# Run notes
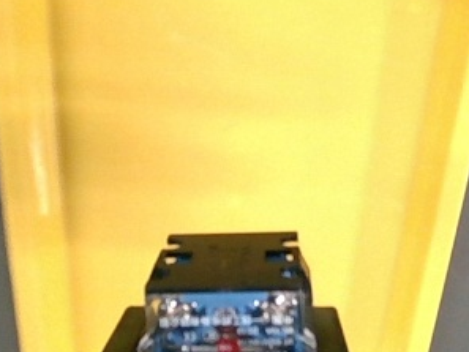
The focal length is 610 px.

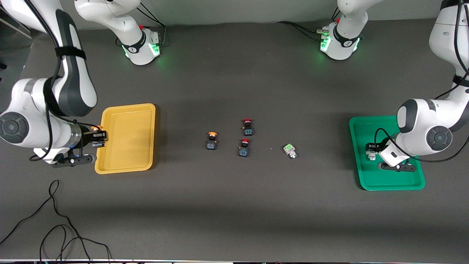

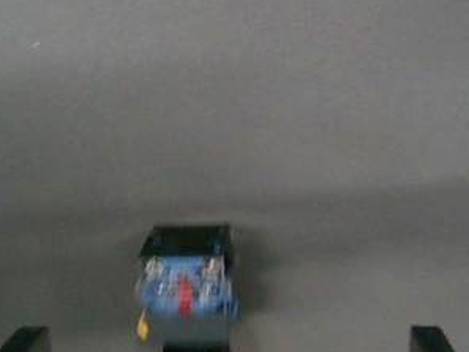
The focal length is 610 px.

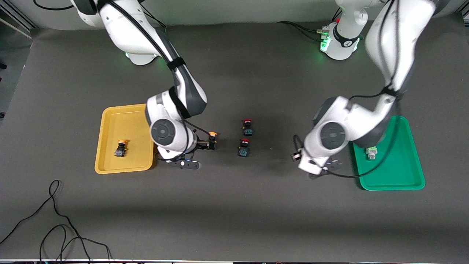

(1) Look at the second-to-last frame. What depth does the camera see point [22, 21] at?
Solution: That's 23.0 cm.
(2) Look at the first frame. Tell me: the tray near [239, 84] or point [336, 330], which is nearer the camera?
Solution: That's point [336, 330].
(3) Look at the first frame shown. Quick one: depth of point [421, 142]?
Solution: About 36.4 cm from the camera.
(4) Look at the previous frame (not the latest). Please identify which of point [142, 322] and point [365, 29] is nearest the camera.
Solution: Point [365, 29] is the nearer one.
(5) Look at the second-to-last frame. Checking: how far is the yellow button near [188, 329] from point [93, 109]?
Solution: It's about 9.4 cm.
